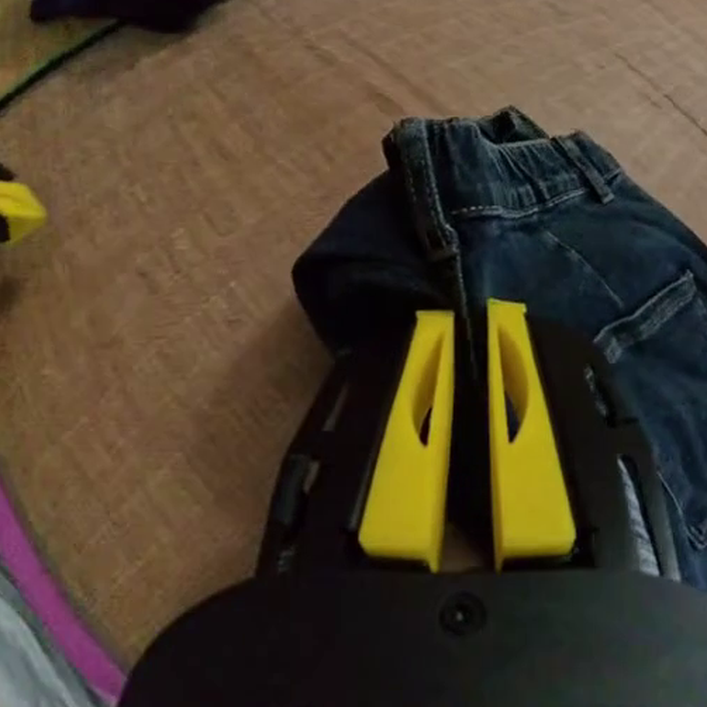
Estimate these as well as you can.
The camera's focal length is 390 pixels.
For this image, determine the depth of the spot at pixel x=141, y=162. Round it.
33 cm.
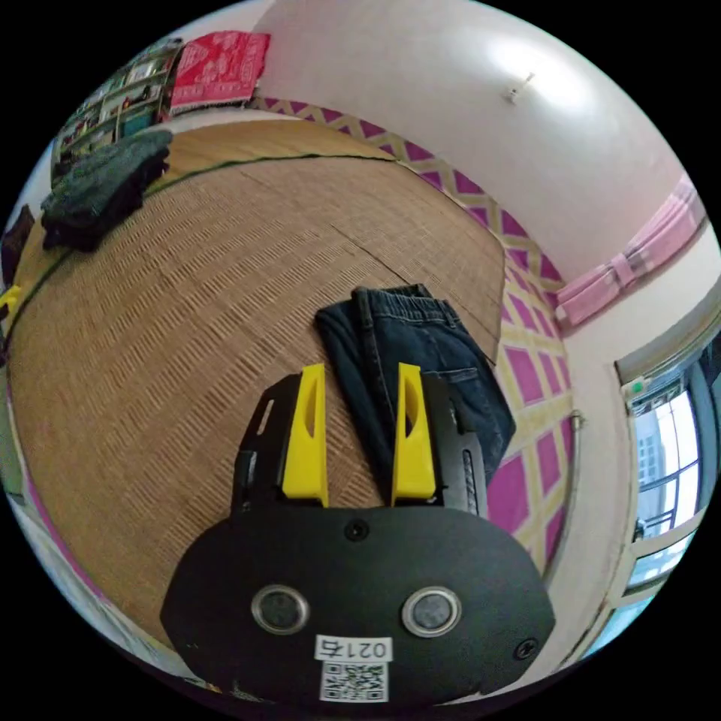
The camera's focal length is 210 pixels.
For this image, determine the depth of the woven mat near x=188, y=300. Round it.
25 cm.
